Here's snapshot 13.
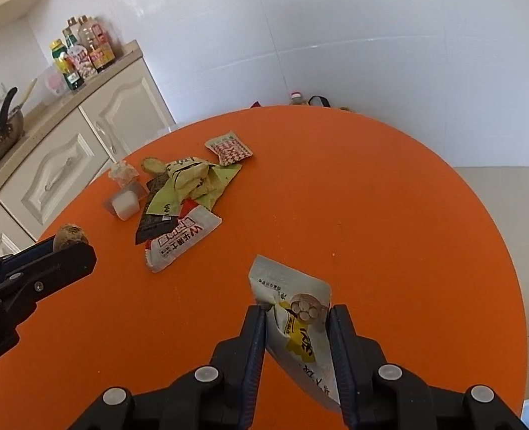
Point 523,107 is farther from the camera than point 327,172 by five hundred seventy-two millimetres.
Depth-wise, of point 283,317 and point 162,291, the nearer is point 283,317.
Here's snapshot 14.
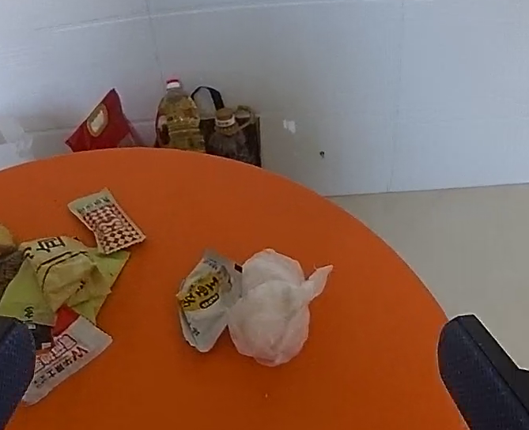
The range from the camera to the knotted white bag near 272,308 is two hundred fifty-eight millimetres.
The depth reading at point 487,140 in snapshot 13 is one thousand three millimetres.
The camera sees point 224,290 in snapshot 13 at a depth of two hundred eleven millimetres.
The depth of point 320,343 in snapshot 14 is two hundred eighty-seven millimetres.
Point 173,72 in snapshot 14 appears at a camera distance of one thousand one hundred forty-two millimetres.
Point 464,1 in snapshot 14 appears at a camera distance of one thousand sixteen millimetres.
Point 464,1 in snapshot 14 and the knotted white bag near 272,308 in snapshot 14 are one thousand fifty-one millimetres apart.
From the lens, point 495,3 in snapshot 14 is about one thousand fifteen millimetres away.
